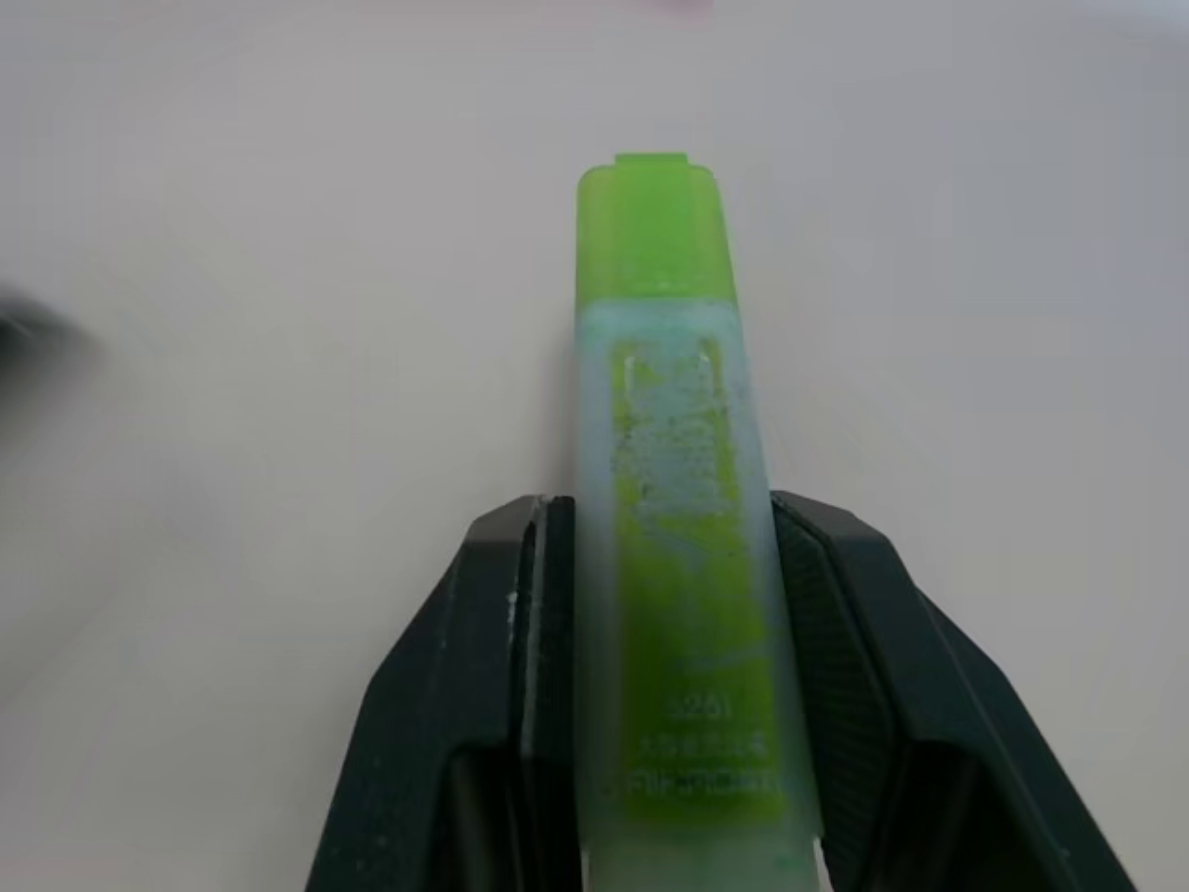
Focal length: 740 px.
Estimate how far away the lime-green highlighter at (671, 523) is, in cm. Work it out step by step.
True size ≈ 2.2 cm
Edge pixels: (576, 524), (771, 522)
Size in the image = sqrt((771 - 576)^2 + (524 - 522)^2) = 195 px
Distance = focal length * true size / size in the image = 740 * 2.2 / 195 = 8.3 cm
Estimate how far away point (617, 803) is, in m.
0.068
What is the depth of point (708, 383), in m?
0.092
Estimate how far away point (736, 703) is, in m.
0.071
